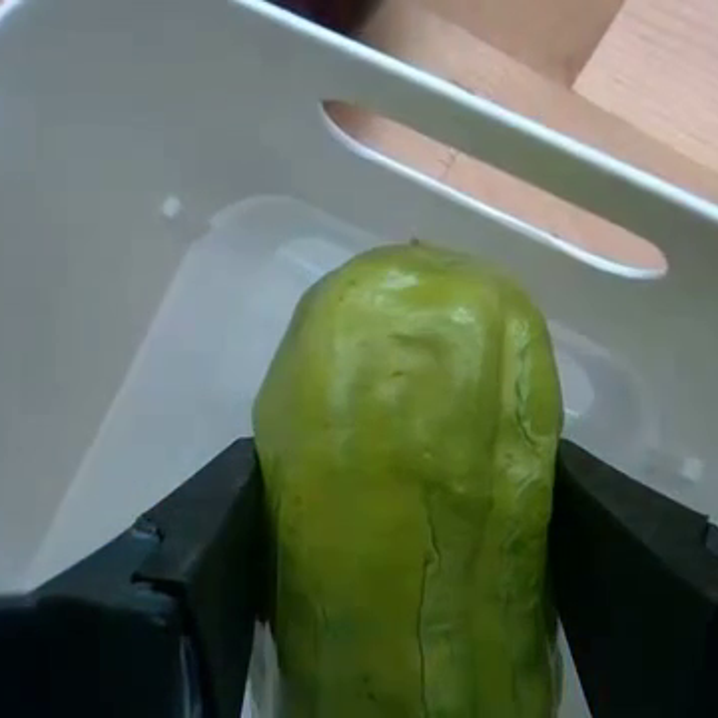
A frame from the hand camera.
Estimate the distance from the fingertips to the light green vegetable. Give it in centimeters.
=> 3.1 centimetres away.
